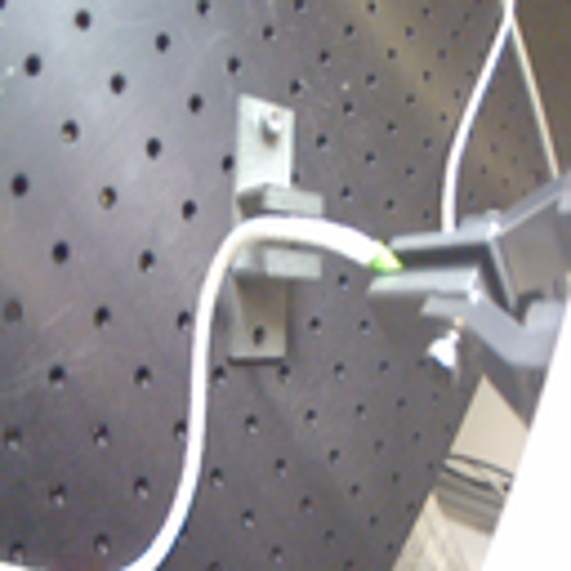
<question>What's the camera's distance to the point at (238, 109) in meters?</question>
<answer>0.205 m.</answer>
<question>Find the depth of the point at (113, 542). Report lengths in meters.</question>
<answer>0.174 m.</answer>
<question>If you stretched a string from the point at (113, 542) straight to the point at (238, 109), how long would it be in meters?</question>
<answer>0.151 m.</answer>
